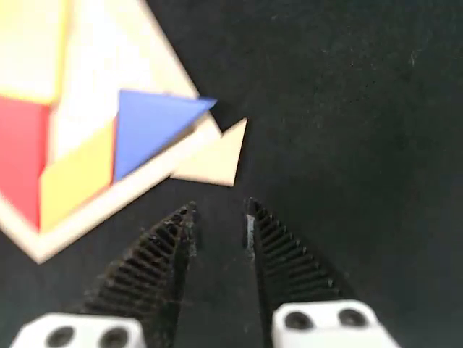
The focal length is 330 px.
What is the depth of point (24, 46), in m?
0.152
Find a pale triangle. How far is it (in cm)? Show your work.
Location: (215, 159)
Opposite edges: (207, 145), (234, 183)
Apparent size = √((234 − 207)² + (183 − 145)²) = 47 px
Real size ≈ 2.7 cm
Distance from the camera = focal length × real size ÷ apparent size = 330 × 2.7 ÷ 47 = 19.0 cm
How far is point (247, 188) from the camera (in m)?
0.195
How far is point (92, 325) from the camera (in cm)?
7.3
